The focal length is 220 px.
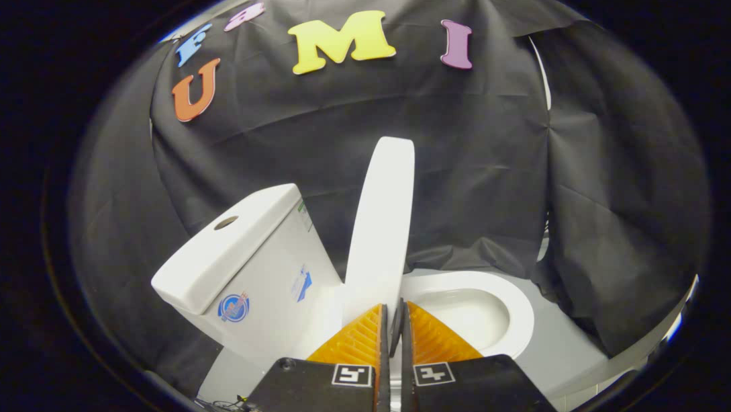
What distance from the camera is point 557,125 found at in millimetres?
553

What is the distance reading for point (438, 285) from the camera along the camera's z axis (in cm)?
47.2

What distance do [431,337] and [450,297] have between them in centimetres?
46.3

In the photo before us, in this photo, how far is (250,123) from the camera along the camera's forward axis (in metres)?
0.739

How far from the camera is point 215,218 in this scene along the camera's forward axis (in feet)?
2.984

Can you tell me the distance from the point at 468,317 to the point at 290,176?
0.889m

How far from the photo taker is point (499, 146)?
80.0 centimetres

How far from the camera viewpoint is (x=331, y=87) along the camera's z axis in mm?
701

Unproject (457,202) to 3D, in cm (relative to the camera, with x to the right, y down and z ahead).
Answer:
(44.6, -2.3, 99.1)

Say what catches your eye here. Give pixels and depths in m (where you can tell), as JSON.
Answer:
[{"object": "pale floor panel", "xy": [566, 361]}, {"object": "lid", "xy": [382, 224], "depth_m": 0.137}]

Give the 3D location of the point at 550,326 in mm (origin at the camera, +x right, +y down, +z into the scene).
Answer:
(784, 599, 517)

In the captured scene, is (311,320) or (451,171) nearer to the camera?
(311,320)

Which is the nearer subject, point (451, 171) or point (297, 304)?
point (297, 304)

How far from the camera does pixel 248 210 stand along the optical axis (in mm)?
339

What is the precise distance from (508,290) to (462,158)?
0.693m

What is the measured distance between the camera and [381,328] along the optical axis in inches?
3.91

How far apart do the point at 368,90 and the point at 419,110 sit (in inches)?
8.88

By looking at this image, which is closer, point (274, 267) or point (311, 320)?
point (274, 267)
